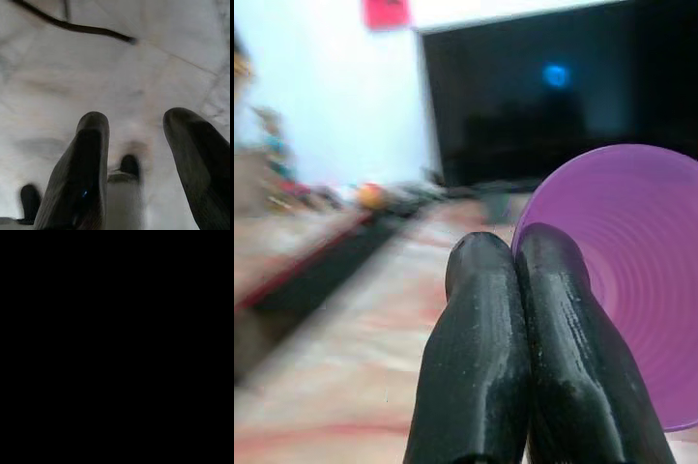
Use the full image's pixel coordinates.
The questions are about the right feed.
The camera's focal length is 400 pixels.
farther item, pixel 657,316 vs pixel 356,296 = pixel 356,296
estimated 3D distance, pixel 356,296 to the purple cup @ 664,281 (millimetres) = 472
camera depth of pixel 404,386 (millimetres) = 342
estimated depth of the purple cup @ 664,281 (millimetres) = 134
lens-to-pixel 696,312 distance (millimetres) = 121
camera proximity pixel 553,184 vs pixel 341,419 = pixel 553,184
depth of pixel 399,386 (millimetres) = 343
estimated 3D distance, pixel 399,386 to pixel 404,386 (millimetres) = 5
